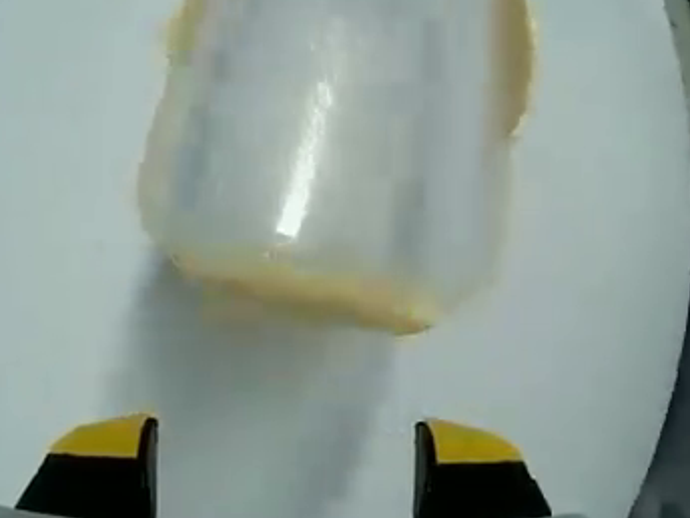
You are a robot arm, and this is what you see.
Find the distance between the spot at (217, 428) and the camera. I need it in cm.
17.0 cm.

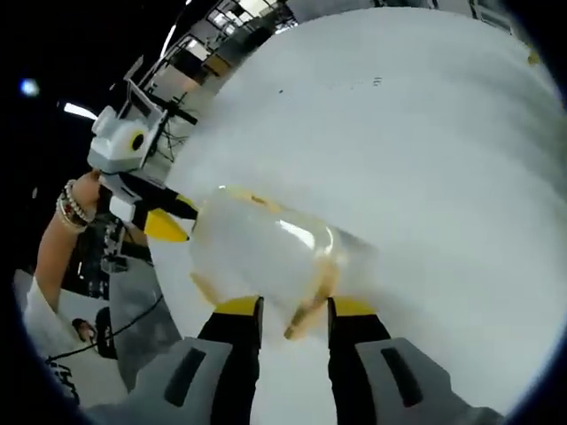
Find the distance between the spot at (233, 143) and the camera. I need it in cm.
37.7 cm.

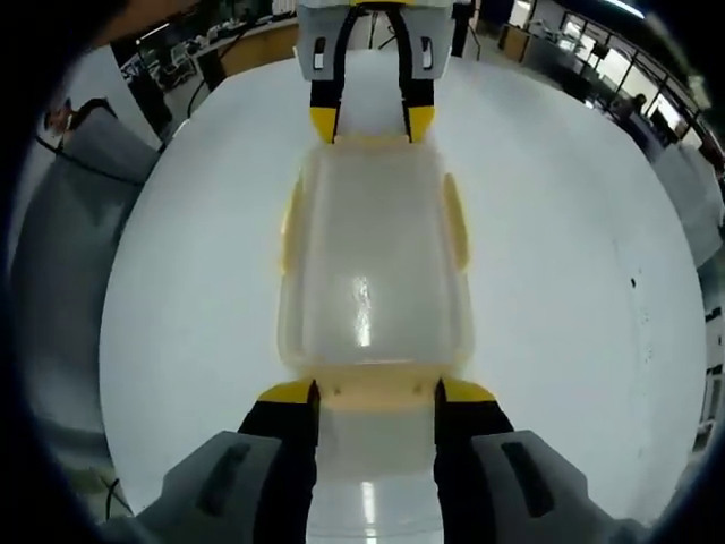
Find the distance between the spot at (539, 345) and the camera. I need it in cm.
12.9 cm.

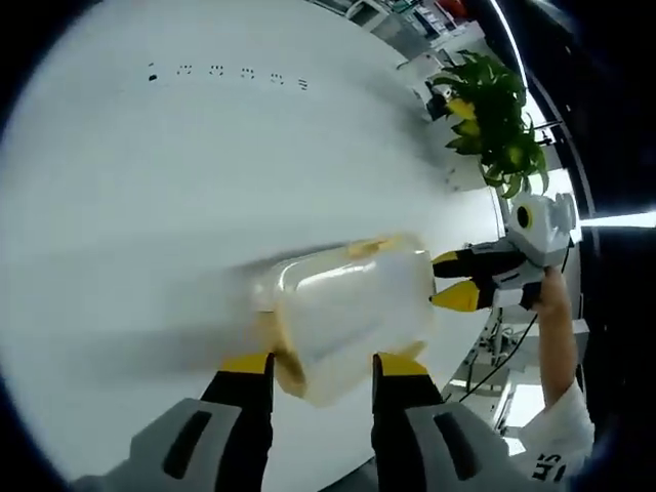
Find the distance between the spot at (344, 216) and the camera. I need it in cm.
25.1 cm.

